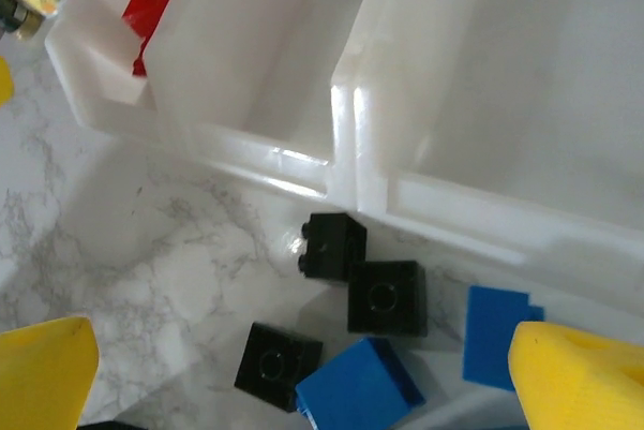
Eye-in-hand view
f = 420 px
> To move the blue plastic brick @ column 361, row 393 onto the spot of the blue lego @ column 497, row 310 by the shortest path, which way does it go in the image, left or right?
(a) left
(b) right
b
> With pixel x growing to the right, is the x of the blue lego @ column 497, row 310 minus the x of the marble negative or positive?
(a) negative
(b) positive
b
> If a tool sits on the left side of the marble in the camera's view and pushes it sideways, will the marble move away from the gripper?
(a) yes
(b) no
b
> A rangefinder aimed at the marble accidentally measured the blue plastic brick @ column 361, row 393 instead. Is the resulting reading for the marble too low or too high?
(a) too low
(b) too high
a
